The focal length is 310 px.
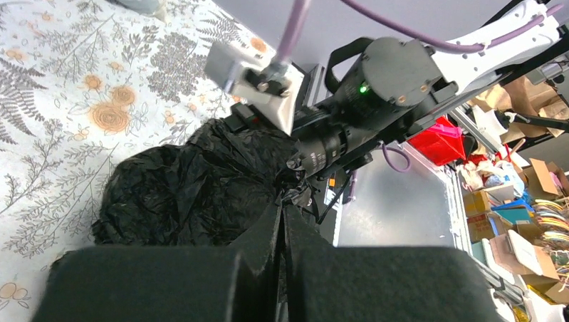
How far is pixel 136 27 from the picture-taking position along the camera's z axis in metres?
0.49

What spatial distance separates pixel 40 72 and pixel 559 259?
10.520ft

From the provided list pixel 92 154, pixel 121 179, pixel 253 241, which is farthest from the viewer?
pixel 92 154

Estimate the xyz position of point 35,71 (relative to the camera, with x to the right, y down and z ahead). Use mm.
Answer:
(-301, -108, 369)

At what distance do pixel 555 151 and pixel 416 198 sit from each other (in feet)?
12.46

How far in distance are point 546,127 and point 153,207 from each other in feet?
4.95

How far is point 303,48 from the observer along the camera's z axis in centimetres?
75.1

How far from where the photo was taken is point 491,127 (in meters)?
1.24

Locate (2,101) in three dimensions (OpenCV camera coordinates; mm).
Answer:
(-308, -65, 335)

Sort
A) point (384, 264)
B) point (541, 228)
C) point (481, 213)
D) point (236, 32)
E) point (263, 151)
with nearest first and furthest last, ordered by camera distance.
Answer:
point (384, 264) → point (263, 151) → point (236, 32) → point (481, 213) → point (541, 228)

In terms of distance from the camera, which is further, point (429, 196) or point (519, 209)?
point (519, 209)

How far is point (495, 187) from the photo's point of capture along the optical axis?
258.3 cm

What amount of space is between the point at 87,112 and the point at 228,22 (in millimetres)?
361

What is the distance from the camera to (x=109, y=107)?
402mm

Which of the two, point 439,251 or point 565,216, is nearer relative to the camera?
point 439,251

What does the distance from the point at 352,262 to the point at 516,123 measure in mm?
1548

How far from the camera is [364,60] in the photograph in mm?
213

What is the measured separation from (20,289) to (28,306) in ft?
0.06

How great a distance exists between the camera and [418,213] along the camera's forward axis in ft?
2.40

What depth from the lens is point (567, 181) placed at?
10.372 feet

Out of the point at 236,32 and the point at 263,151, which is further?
the point at 236,32

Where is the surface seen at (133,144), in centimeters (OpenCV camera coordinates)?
(-19.7, -2.1, 39.9)

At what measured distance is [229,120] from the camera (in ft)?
0.81
